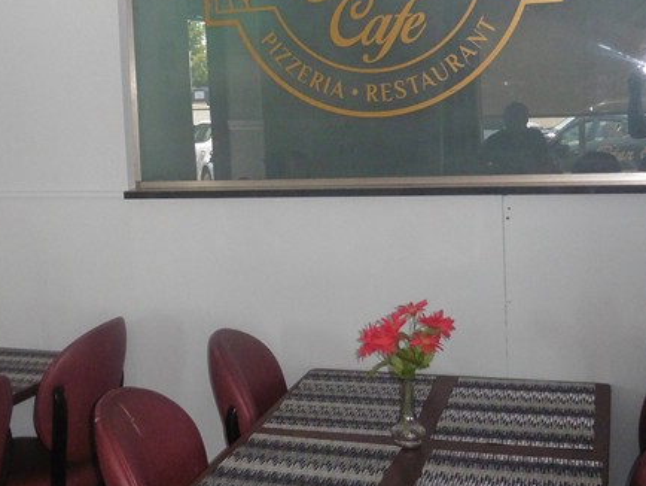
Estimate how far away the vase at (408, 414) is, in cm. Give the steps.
Edge pixels: (408, 376), (408, 448)
Physical size ~ 15.1 cm
Apparent size = 448 - 376 = 72 px
Focal length ~ 1030 px
Distance from the camera = focal length * physical size / apparent size = 1030 * 15.1 / 72 = 216.0 cm
